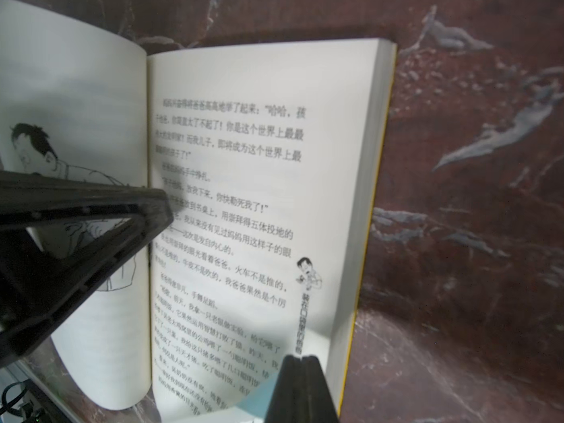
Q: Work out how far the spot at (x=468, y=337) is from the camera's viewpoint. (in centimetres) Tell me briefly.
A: Maybe 9.5 cm.
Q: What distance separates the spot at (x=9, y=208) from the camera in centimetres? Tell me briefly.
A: Approximately 10.2 cm.
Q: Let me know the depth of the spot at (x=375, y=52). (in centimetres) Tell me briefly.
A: 9.3 cm, roughly.
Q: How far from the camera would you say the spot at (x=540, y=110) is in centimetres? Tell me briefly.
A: Maybe 7.7 cm.
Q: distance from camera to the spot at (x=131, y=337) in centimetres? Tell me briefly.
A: Around 17.8 cm.
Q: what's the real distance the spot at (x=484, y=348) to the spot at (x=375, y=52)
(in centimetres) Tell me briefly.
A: ~10.6 cm
